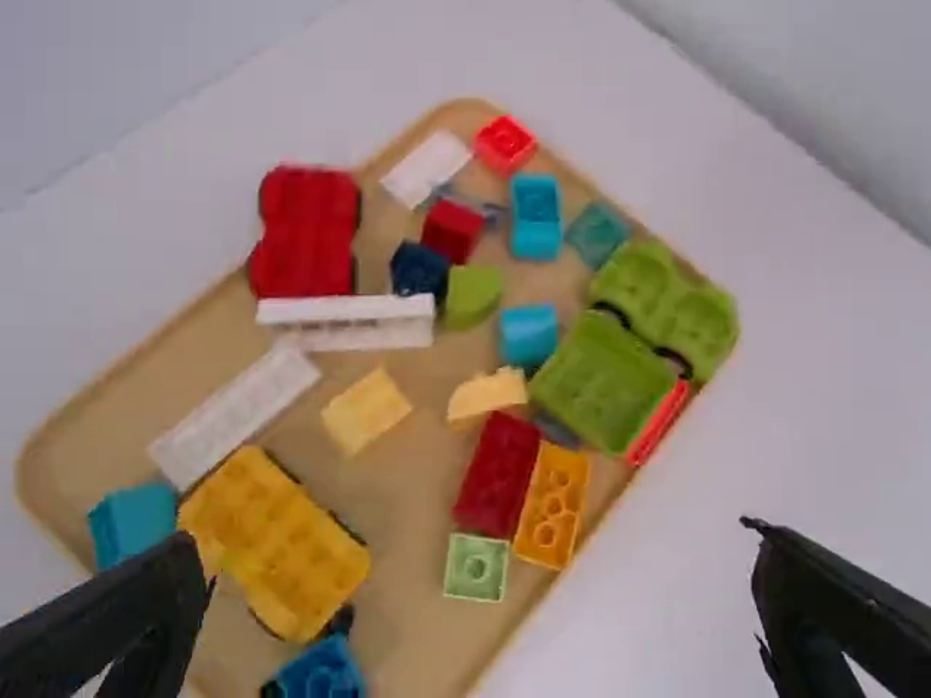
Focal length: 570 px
Should the gripper move to the right or to the left in order to line up with the tan tray located at [406, 509]?
Left
So, are my fingers currently left of the turquoise block located at [131, 524]? Yes or no?
No
Advancing 30 centimetres: do the gripper fingertips stop short of the turquoise block located at [131, 524]? Yes or no?
No
